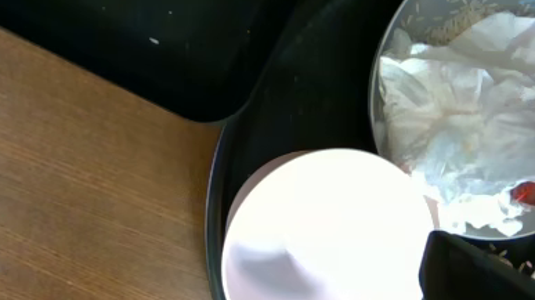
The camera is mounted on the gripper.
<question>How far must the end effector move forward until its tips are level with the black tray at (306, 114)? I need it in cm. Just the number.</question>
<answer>17.4</answer>
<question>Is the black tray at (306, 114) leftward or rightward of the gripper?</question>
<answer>right</answer>
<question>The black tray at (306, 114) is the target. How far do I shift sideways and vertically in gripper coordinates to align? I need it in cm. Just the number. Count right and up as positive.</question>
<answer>(6.2, -5.8)</answer>
